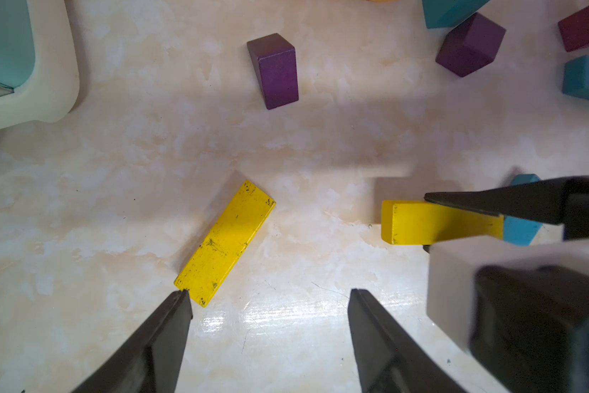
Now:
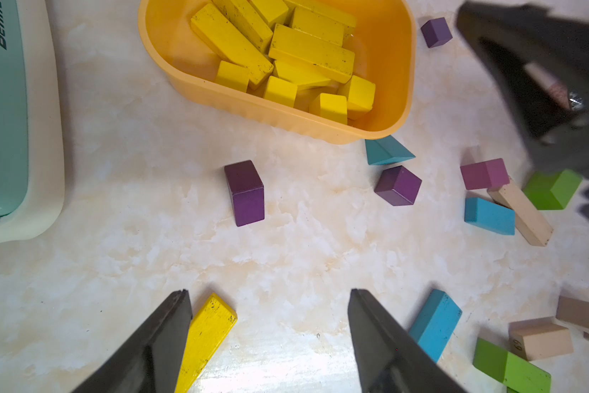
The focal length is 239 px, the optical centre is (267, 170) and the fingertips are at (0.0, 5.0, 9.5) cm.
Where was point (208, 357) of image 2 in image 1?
[247, 241]
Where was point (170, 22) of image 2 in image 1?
out of view
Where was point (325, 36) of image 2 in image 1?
out of view
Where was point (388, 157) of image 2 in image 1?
out of view
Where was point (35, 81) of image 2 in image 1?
out of view
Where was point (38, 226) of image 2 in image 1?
[57, 106]
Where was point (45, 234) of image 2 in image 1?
[68, 121]
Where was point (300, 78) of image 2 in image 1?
out of view
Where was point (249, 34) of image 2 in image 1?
out of view
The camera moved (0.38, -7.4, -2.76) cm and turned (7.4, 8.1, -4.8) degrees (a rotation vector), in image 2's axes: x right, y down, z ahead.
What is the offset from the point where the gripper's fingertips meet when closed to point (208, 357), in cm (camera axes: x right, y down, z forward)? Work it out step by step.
In image 1: (247, 241)
Lens distortion: small, but non-square pixels can throw off triangulation
Estimated depth: about 19.6 cm
Right of the camera: about -4.9 cm
Down from the camera: about 14.4 cm
From the fingertips = (right, down, depth) - fingertips = (-4.9, 14.4, 19.6) - (0.0, 5.0, 9.5) = (-4.9, 9.4, 10.1) cm
Between the fingers? no
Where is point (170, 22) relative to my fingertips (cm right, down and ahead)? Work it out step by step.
In image 1: out of view, so can't triangulate
Estimated depth: about 22.8 cm
Right of the camera: about -9.3 cm
Down from the camera: about -13.2 cm
From the fingertips = (right, down, depth) - fingertips = (-9.3, -13.2, 22.8) - (0.0, 5.0, 9.5) = (-9.3, -18.2, 13.3) cm
Between the fingers? no
